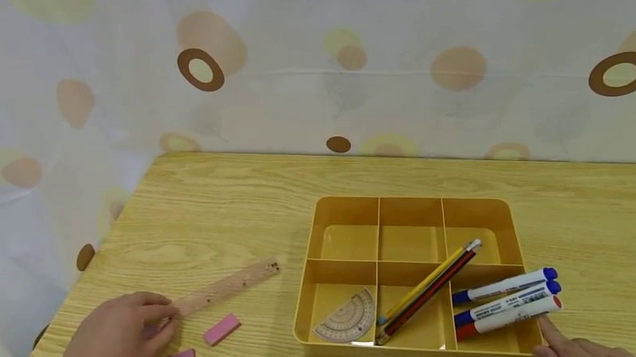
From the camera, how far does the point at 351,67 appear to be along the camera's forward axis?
565mm

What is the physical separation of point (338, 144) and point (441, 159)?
18.2cm

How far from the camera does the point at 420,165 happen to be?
0.664 metres

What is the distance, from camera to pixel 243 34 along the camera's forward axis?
54.2 cm

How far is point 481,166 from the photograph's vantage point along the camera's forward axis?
2.099 ft

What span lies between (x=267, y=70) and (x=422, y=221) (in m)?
0.327

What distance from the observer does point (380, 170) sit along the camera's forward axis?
67.5 centimetres

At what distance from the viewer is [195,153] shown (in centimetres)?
75.0

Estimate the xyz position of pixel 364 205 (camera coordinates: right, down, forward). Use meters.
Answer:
(0.063, 0.040, 0.528)

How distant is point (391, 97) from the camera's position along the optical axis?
1.954ft

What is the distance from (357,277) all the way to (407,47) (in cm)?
35.1

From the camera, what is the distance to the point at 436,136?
2.098ft

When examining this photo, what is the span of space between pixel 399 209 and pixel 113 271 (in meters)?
0.427

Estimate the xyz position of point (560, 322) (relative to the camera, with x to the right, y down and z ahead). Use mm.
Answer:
(299, 197, 460)

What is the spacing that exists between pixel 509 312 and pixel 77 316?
0.549 metres

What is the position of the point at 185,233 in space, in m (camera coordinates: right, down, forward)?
(-0.202, 0.094, 0.628)

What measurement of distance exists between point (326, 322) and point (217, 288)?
0.161 metres

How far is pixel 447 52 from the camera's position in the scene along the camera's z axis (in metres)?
0.520
